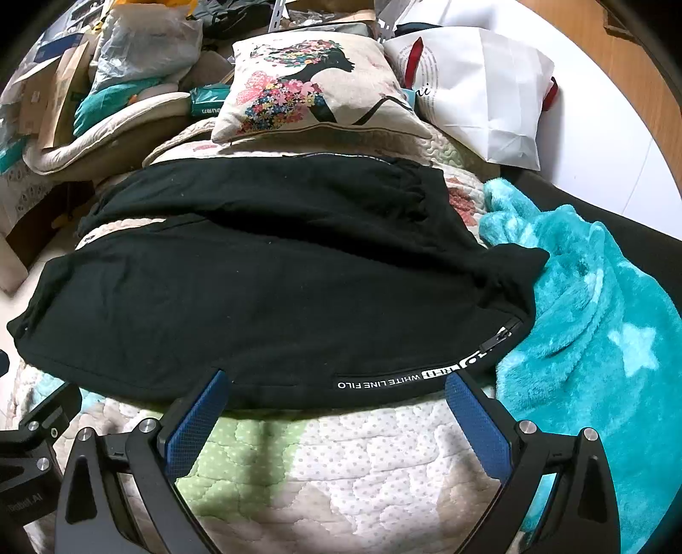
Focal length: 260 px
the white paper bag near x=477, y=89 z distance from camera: 0.360 meters
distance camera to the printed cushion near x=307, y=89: 0.335 meters
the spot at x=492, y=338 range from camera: 0.170 meters
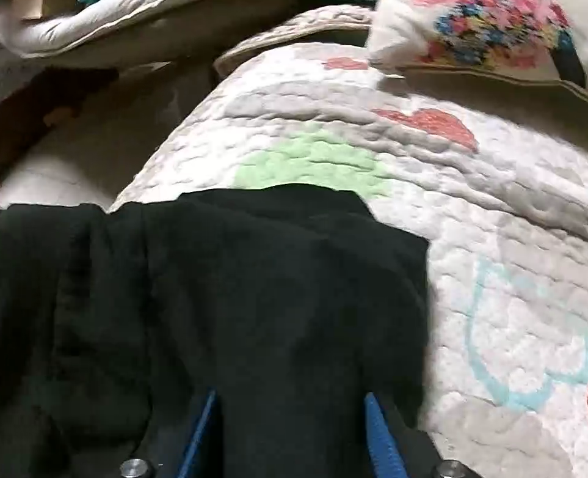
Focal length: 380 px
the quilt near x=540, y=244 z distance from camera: 0.219 meters
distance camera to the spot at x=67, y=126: 0.986 meters
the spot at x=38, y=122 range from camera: 0.906 meters
